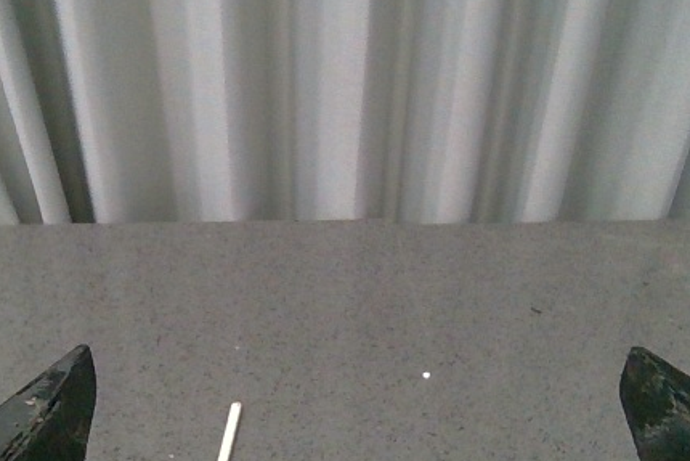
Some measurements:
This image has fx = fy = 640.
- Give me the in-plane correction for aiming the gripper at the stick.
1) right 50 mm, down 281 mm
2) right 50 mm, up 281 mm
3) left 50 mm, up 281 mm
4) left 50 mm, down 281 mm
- 4
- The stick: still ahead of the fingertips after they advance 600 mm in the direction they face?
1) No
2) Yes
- 1
